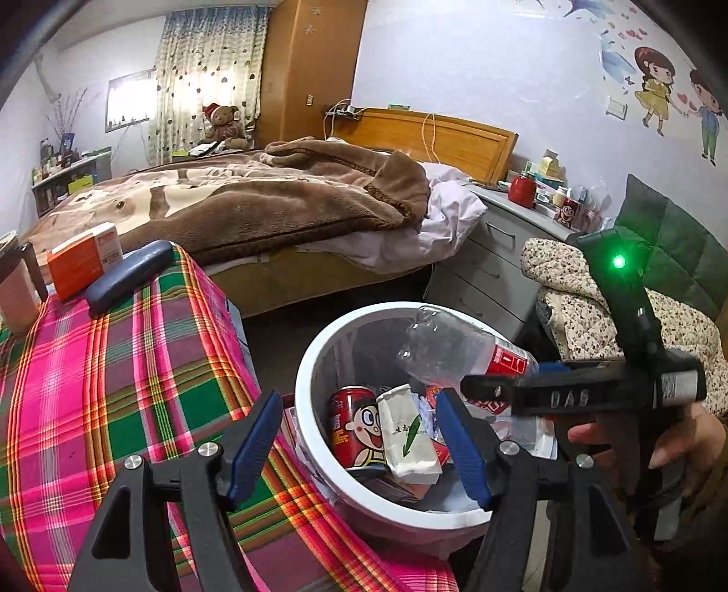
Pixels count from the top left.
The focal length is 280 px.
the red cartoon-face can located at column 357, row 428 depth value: 23.3 centimeters.
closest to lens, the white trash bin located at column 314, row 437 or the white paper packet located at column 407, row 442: The white trash bin.
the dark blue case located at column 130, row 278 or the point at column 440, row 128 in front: The dark blue case located at column 130, row 278.
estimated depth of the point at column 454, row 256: 87.3 centimeters.
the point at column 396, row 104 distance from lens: 133.9 centimeters.
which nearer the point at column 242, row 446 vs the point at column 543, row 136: The point at column 242, row 446.
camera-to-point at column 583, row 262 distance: 44.1 centimeters.
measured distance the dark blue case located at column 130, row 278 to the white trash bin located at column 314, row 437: 30.0 centimeters.
